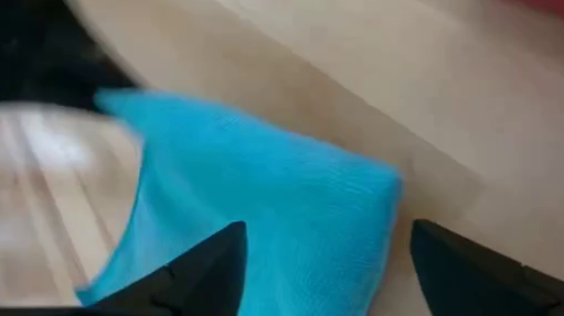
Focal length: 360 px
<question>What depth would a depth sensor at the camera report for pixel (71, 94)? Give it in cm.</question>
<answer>16.9 cm</answer>
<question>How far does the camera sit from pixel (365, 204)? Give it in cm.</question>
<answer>13.6 cm</answer>
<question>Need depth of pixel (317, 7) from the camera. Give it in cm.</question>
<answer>18.9 cm</answer>
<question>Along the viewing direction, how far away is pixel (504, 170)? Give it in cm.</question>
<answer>12.6 cm</answer>
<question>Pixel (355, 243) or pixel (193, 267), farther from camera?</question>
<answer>pixel (355, 243)</answer>
